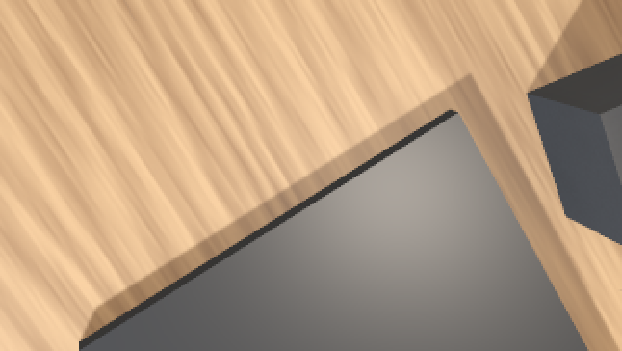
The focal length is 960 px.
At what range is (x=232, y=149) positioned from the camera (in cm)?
21.2

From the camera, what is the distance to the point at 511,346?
233 millimetres

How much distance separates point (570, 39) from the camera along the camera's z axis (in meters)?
0.225

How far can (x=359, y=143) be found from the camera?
0.717ft

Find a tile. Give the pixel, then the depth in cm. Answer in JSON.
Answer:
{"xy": [364, 328], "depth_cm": 22.3}

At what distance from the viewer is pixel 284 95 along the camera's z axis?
0.695 ft

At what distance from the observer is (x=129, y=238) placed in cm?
21.0

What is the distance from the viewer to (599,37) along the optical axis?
8.93 inches

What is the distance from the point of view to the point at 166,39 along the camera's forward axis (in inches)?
7.99
